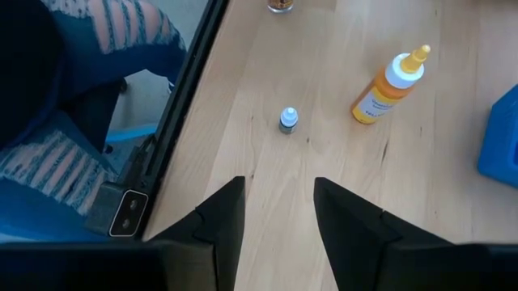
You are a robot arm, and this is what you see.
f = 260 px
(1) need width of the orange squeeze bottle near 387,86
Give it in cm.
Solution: 3.2 cm.
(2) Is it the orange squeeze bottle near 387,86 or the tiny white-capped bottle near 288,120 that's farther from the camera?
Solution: The tiny white-capped bottle.
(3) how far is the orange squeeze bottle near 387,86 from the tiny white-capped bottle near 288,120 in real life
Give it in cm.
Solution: 9.6 cm.
